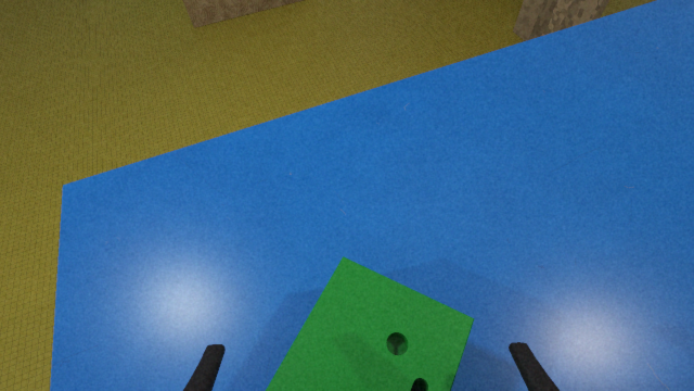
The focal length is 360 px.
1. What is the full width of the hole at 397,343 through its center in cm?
1.0
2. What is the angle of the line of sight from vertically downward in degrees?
35
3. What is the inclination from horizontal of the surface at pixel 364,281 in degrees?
0
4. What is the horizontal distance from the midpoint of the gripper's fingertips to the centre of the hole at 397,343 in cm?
1.5
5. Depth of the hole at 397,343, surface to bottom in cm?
0.7
